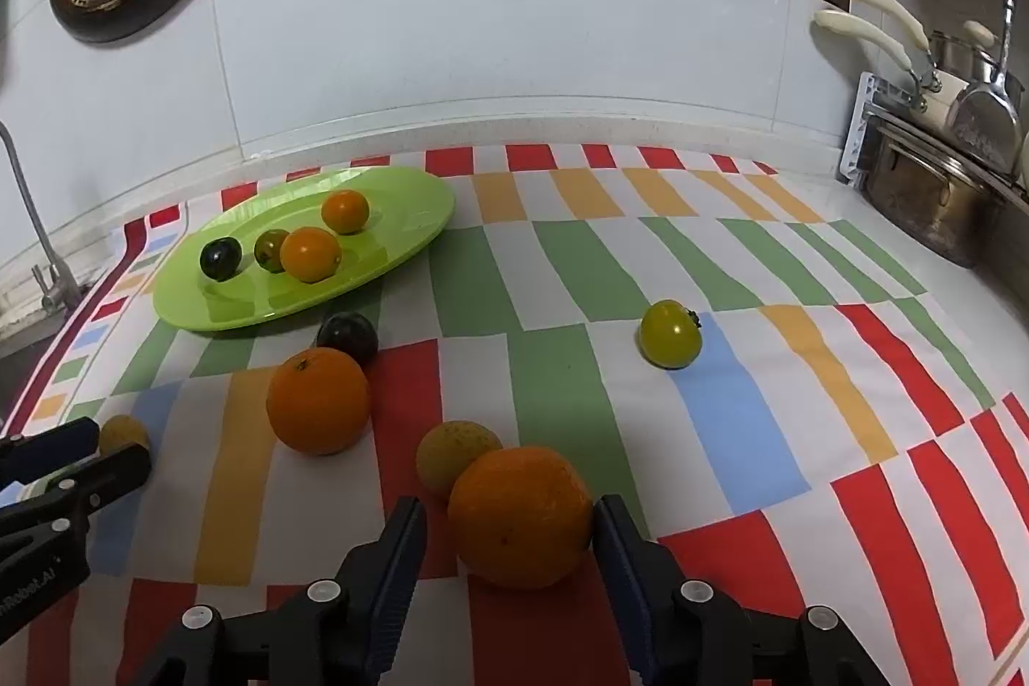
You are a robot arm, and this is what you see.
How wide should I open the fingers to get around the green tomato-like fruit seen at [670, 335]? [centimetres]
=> roughly 3 centimetres
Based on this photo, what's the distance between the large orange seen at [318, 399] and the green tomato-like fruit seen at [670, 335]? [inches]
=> roughly 5 inches
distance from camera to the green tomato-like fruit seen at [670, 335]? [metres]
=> roughly 0.17 metres
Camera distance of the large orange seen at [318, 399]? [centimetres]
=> roughly 14 centimetres
